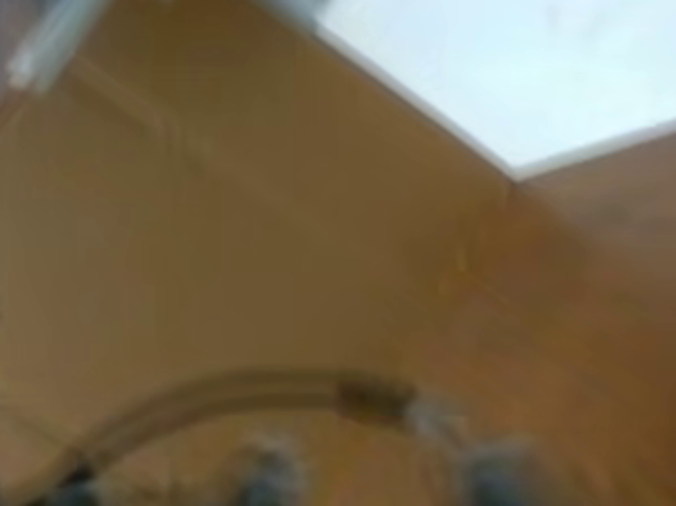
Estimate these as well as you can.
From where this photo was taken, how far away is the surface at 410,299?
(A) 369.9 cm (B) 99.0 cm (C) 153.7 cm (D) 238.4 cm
B
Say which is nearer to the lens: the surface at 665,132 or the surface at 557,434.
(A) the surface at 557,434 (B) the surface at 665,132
A
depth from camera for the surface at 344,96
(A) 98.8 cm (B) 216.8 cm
A
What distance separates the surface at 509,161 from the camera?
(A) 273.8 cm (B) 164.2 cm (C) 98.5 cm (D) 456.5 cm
C
